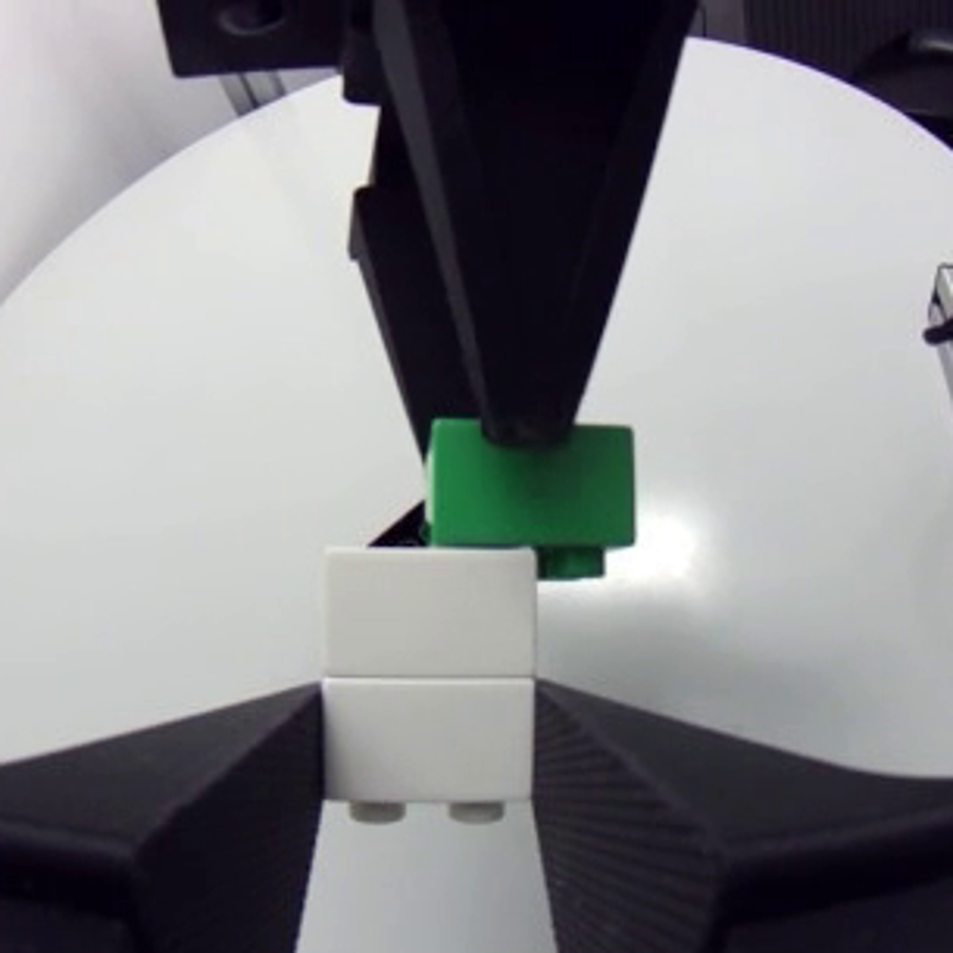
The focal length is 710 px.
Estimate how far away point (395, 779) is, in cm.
10.1
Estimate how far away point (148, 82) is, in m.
0.885
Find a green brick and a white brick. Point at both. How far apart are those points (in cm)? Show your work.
Green brick: at (532, 495), depth: about 10.9 cm
White brick: at (432, 660), depth: about 10.4 cm
Gap across the image: about 2.9 cm
Depth gap = 10.9 - 10.4 = 0.5 cm
Straight-line distance = sqrt(gap across the image^2 + depth gap^2) = sqrt(2.9^2 + 0.5^2) = 2.9 cm
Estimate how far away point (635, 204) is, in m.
0.086
